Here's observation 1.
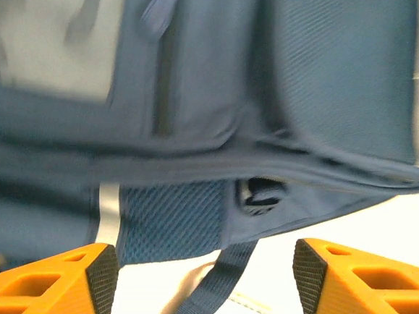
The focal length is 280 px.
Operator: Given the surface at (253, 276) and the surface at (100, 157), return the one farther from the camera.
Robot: The surface at (253, 276) is deeper.
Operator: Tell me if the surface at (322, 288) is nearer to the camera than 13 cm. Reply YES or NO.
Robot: YES
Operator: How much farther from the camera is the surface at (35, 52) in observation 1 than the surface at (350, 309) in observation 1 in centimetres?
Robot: I'd say 10.2 cm.
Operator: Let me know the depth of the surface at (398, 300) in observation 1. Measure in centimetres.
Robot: 6.1 cm, roughly.
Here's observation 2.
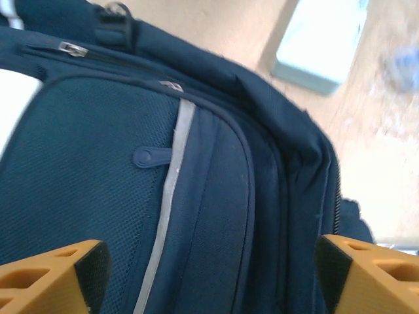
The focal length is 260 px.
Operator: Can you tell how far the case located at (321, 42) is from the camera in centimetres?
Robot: Roughly 23.0 cm.
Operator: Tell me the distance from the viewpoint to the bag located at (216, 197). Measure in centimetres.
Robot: 14.8 cm or so.
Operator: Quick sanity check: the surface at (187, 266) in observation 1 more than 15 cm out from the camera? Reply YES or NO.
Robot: YES
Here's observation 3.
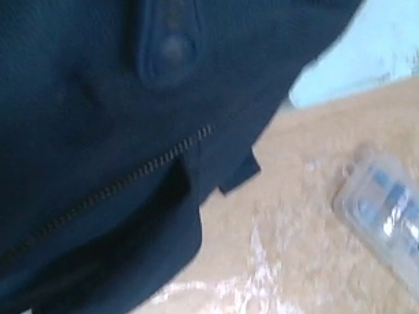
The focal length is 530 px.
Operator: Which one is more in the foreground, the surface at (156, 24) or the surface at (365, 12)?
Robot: The surface at (156, 24), it seems.
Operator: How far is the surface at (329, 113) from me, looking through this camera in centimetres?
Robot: About 28.8 cm.
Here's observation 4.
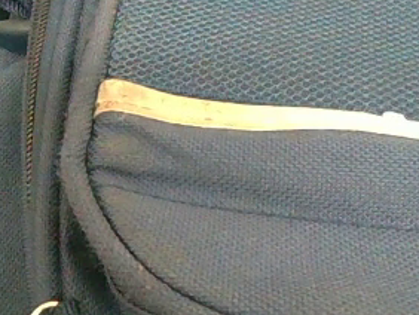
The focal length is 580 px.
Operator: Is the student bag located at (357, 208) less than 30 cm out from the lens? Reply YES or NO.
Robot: YES
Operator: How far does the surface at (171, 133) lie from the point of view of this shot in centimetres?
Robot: Depth: 11.4 cm.
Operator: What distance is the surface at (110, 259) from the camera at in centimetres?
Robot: I'd say 10.2 cm.
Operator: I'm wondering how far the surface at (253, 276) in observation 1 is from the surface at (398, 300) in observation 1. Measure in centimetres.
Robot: The distance is about 21.6 cm.
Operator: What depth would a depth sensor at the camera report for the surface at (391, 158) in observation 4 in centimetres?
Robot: It's 10.9 cm away.
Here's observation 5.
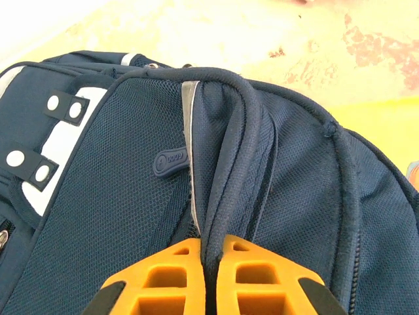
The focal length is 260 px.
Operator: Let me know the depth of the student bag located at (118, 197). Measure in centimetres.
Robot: 12.9 cm.
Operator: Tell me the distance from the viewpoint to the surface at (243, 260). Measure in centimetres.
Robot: Roughly 7.2 cm.
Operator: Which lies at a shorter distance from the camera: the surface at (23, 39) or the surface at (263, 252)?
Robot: I'd say the surface at (263, 252).
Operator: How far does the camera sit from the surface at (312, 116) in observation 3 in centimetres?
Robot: The surface at (312, 116) in observation 3 sits about 28.2 cm away.
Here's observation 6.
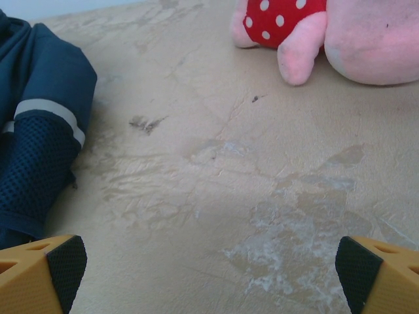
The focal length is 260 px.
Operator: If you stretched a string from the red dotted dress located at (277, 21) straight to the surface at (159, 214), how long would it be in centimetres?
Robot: Around 18.5 cm, point to point.
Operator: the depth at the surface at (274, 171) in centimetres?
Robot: The surface at (274, 171) sits about 17.6 cm away.
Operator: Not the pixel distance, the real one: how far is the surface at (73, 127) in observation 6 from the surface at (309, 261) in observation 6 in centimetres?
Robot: 18.0 cm
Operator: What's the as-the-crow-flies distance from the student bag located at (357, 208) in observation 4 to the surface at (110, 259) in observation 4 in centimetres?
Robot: Just about 4.6 cm.
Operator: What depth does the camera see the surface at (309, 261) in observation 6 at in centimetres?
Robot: Its depth is about 13.8 cm.
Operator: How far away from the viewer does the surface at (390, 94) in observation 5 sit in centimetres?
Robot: Roughly 39.4 cm.
